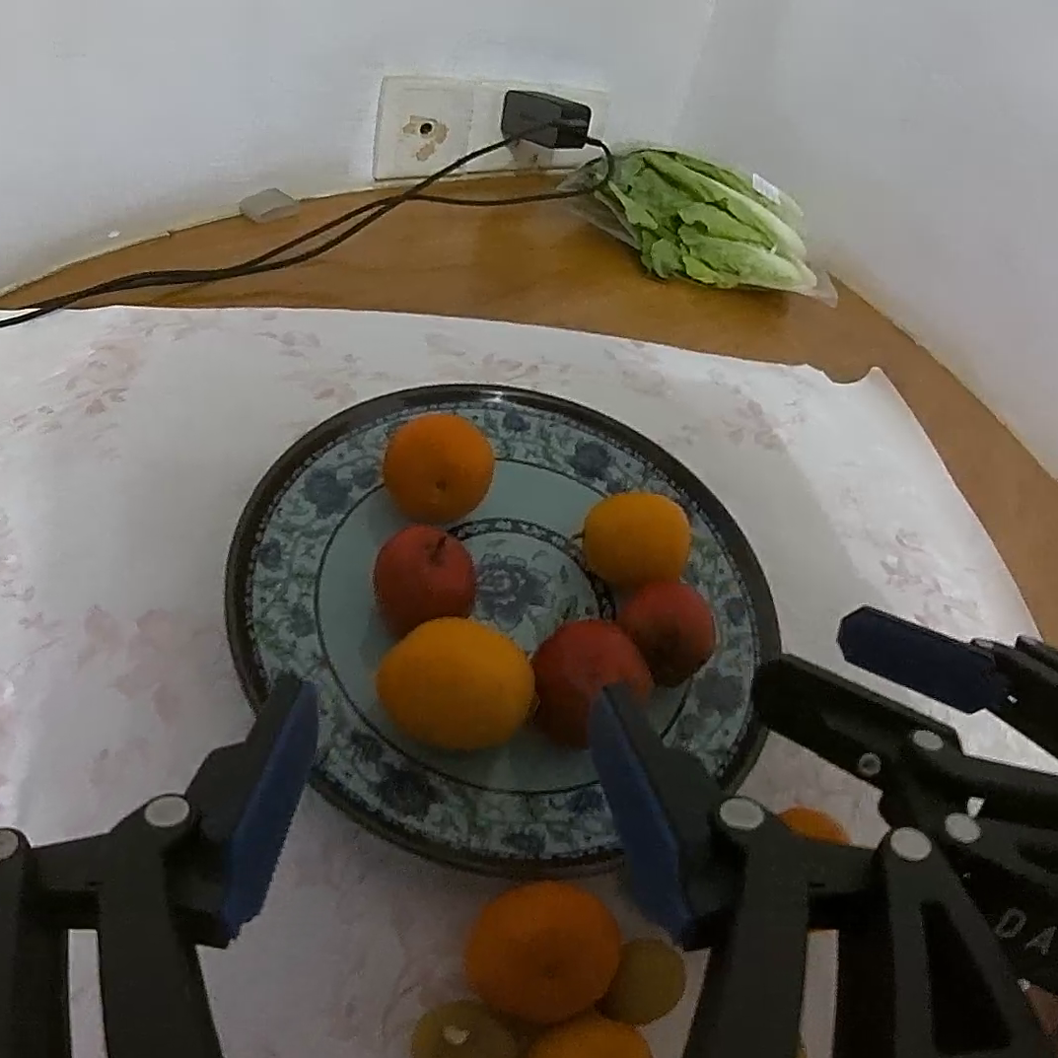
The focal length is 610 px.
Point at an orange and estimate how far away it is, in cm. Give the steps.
Location: (438, 463)
Opposite edges: (388, 491), (488, 441)
Size in pixels = √((488 − 388)² + (491 − 441)²) = 112 px
Physical size ≈ 3.6 cm
Depth = focal length × physical size ÷ size in pixels = 610 × 3.6 ÷ 112 = 19.6 cm
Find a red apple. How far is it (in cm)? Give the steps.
Location: (422, 565)
Opposite edges: (374, 590), (472, 559)
Size in pixels = √((472 − 374)² + (590 − 559)²) = 103 px
Physical size ≈ 2.8 cm
Depth = focal length × physical size ÷ size in pixels = 610 × 2.8 ÷ 103 = 16.6 cm
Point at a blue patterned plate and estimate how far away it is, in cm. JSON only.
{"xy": [521, 811], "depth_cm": 14.5}
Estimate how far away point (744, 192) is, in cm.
39.5
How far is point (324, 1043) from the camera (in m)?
0.10
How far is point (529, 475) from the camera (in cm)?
22.4
